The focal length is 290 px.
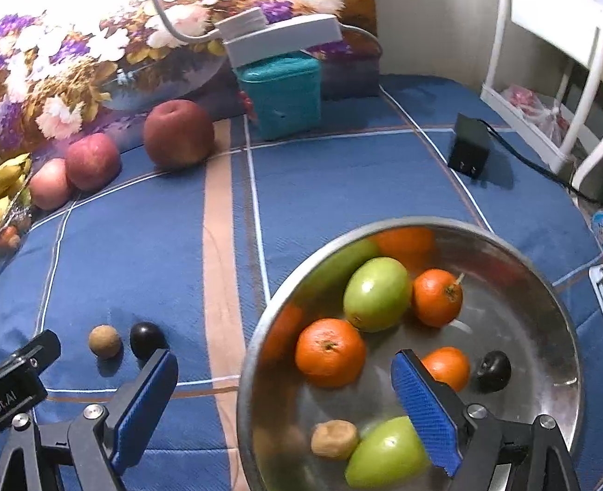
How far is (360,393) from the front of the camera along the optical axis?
154 millimetres

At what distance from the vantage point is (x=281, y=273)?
0.660 ft

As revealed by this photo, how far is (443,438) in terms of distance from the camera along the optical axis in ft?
0.208

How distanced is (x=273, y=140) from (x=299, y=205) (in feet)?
0.345

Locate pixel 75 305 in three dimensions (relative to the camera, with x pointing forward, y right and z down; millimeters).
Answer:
(197, -206, 50)

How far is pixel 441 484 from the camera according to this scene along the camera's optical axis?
4.43 inches

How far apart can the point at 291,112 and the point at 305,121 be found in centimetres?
2.1

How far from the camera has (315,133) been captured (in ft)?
0.977

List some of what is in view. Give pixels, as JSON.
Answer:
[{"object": "bowl", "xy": [562, 326]}]

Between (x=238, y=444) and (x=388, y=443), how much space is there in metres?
0.075

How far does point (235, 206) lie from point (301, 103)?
0.428 feet

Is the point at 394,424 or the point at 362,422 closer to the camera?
the point at 394,424

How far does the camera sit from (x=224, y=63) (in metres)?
0.287

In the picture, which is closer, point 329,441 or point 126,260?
point 329,441

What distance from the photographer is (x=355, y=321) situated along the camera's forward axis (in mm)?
154

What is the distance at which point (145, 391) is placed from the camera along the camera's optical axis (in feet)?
0.252

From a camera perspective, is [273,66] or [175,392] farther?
[273,66]

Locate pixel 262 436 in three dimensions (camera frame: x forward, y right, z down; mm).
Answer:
(122, -19, 98)
